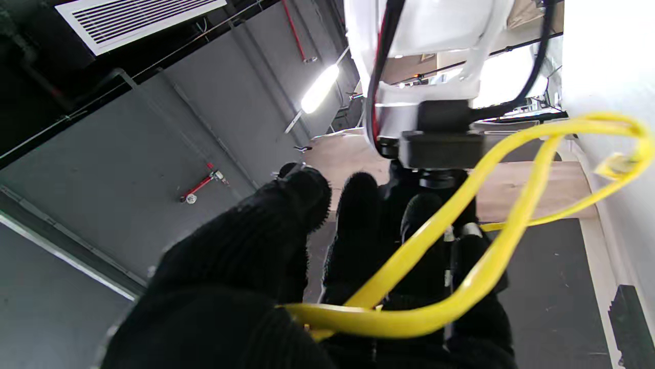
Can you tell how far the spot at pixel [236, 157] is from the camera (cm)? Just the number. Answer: 256.7
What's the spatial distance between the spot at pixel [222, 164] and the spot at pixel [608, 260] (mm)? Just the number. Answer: 2419
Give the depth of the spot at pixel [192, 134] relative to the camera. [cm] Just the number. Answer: 225.1
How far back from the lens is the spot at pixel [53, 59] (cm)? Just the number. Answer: 165.6
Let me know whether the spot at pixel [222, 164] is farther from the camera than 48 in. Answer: yes
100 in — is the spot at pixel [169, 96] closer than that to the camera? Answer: yes
